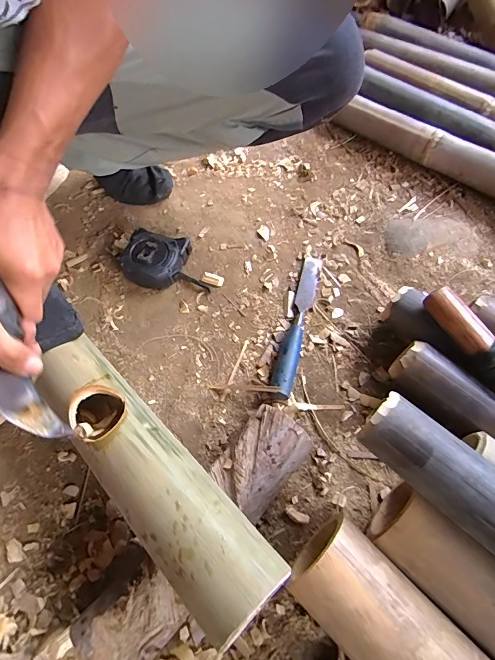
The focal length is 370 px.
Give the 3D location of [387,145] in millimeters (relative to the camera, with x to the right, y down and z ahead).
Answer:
(256, -338, 675)

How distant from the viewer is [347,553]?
306 millimetres

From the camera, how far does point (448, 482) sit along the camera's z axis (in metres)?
0.30

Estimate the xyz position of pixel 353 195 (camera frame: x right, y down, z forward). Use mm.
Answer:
(179, -227, 623)

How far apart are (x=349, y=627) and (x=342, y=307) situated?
0.36 m

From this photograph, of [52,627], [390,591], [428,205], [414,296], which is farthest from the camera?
[428,205]

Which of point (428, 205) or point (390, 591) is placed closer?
point (390, 591)

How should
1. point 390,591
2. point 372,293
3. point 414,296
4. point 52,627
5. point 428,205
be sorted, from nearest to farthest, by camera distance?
point 390,591
point 52,627
point 414,296
point 372,293
point 428,205

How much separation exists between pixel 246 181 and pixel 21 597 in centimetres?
62.4

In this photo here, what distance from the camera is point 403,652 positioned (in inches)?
10.95

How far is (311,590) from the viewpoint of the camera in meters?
0.30

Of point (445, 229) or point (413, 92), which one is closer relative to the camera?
point (445, 229)

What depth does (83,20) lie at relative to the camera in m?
0.28

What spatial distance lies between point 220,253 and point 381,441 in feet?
1.19

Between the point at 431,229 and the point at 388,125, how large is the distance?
23.4cm

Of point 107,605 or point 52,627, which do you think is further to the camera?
point 52,627

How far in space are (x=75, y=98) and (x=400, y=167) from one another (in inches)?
21.68

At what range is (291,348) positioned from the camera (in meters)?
0.47

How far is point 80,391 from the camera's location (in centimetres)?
36.2

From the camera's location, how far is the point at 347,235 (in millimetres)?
587

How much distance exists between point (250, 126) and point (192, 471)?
40.1cm

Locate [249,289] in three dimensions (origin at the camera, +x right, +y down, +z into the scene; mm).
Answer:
(3, -58, 535)

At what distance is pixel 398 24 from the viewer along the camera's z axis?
0.78 meters
